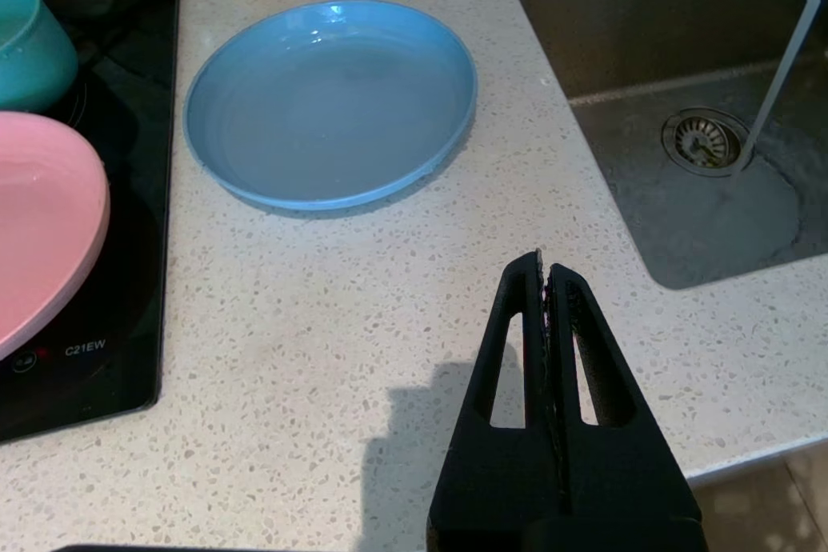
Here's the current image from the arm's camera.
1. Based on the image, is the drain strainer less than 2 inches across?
No.
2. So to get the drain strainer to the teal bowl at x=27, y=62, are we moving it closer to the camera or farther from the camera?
Closer.
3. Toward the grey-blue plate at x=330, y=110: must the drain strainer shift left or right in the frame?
Left.
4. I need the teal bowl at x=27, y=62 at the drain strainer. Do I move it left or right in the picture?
Right.
